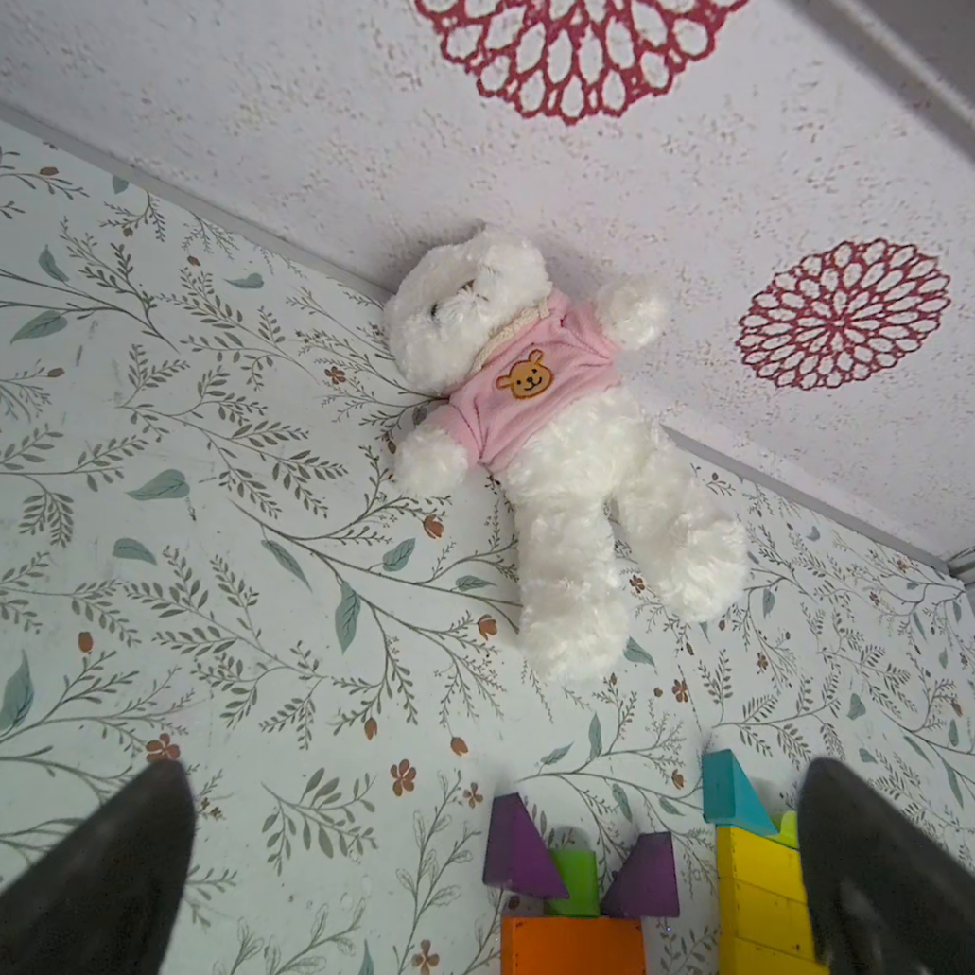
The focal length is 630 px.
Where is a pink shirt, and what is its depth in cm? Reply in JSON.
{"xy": [551, 368], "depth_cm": 44.0}
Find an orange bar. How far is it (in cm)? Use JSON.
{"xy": [558, 950], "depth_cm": 33.9}
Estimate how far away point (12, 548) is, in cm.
31.6
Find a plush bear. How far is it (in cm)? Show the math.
Position in the image: (488, 336)
Opposite edges: (479, 234), (619, 658)
Apparent size = √((619 − 479)² + (658 − 234)²) = 447 px
Real size ≈ 28.8 cm
Distance from the camera = focal length × real size / apparent size = 630 × 28.8 / 447 = 40.6 cm
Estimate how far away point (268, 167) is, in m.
0.482
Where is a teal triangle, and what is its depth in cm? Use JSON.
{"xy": [728, 797], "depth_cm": 42.9}
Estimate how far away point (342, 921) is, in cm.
30.9
